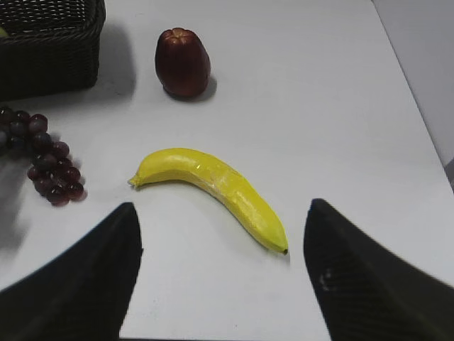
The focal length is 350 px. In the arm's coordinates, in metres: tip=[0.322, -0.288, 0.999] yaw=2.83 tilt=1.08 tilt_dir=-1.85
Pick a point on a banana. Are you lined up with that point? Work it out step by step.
Banana: pixel (213, 192)
Spot straight below the gripper: (234, 339)
Error right in the image: about -0.016 m
Error up in the image: about 0.120 m
Image right, in the arm's axes = (cos(yaw), sin(yaw)) = (cos(2.83), sin(2.83)) = (-0.952, 0.307)
Image up, in the arm's axes = (-sin(yaw), cos(yaw)) = (-0.307, -0.952)
Move = error right * image right + error up * image up = -0.016 * (-0.952, 0.307) + 0.120 * (-0.307, -0.952) = (-0.022, -0.119) m
Target = tip + move = (0.322, -0.288) + (-0.022, -0.119) = (0.300, -0.407) m
Distance to move = sqrt((-0.022)^2 + (-0.119)^2) = 0.121 m
Lined up (within 0.02 m)? 0.121 >= 0.02, so no
